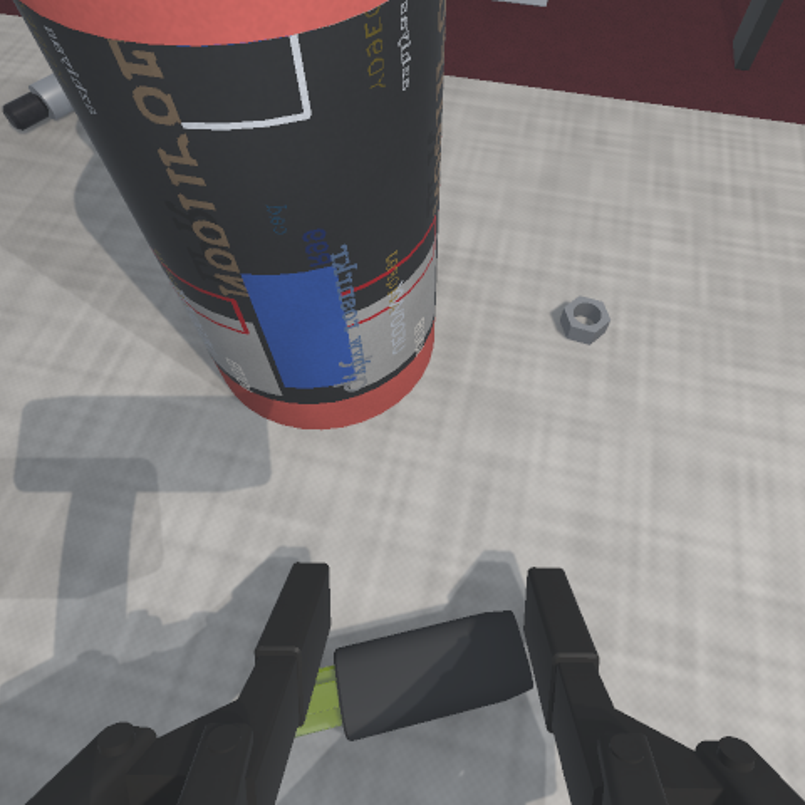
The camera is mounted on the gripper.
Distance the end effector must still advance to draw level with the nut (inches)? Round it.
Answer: 3 inches
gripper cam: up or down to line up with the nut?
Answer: up
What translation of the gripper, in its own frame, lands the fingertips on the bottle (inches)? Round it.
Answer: 1 inch to the left / 3 inches up / 1 inch back
